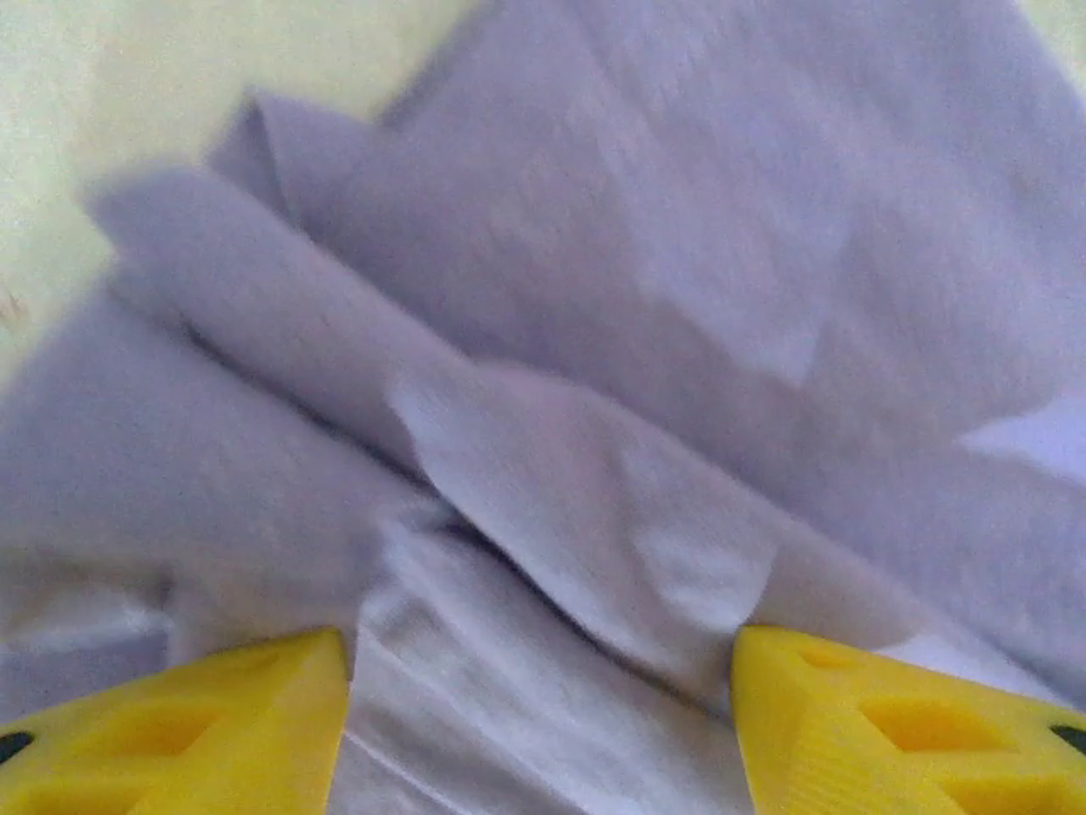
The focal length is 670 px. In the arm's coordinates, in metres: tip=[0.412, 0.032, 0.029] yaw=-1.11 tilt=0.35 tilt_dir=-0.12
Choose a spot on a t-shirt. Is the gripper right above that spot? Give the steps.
T-shirt: pixel (679, 289)
Spot straight below the gripper: (538, 662)
Gap right in the picture ≈ 0.023 m
Gap up in the picture ≈ 0.051 m
Picture right, in the arm's axes = (cos(yaw), sin(yaw)) = (cos(-1.11), sin(-1.11)) = (0.445, -0.896)
Picture up, in the arm's axes = (-sin(yaw), cos(yaw)) = (0.896, 0.445)
Move = gap right · picture right + gap up · picture up = 0.023 · (0.445, -0.896) + 0.051 · (0.896, 0.445) = (0.056, 0.002) m
Goal = tip + move = (0.412, 0.032) + (0.056, 0.002) = (0.468, 0.034) m
Length of the move = √(0.056² + 0.002²) = 0.056 m
Lined up (within 0.02 m)? 0.056 ≥ 0.02, so no
